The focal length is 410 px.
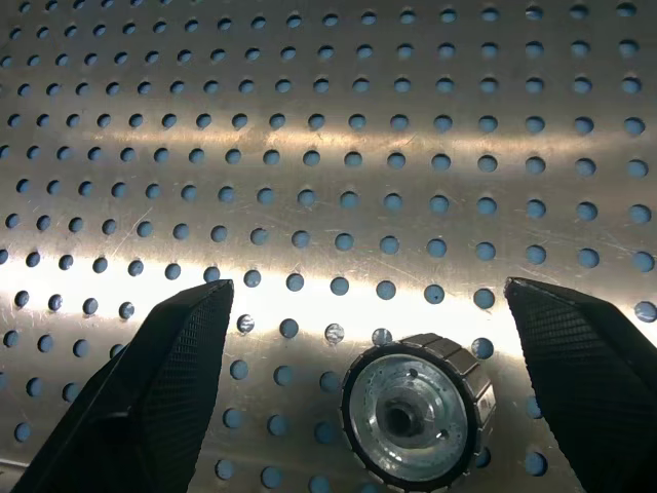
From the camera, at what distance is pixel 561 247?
0.160 metres

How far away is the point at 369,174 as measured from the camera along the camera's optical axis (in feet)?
0.593

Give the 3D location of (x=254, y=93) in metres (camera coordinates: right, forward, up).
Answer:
(-0.034, 0.202, 0.075)

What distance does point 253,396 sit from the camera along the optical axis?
0.535ft

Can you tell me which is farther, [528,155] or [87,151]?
[87,151]

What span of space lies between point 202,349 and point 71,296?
0.459 ft

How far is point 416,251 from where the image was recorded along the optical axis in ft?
0.551

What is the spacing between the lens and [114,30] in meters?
0.230

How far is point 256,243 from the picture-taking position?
0.181 m

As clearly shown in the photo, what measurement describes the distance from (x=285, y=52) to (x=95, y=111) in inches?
4.20

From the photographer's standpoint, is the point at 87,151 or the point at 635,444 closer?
the point at 635,444

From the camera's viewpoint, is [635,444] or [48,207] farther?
[48,207]

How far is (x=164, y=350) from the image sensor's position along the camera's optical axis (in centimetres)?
6.8

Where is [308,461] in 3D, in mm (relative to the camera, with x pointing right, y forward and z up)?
(-5, 154, -82)

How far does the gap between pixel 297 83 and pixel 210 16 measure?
6.9 cm

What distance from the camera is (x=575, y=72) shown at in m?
0.178

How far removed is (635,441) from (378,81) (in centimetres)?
17.1
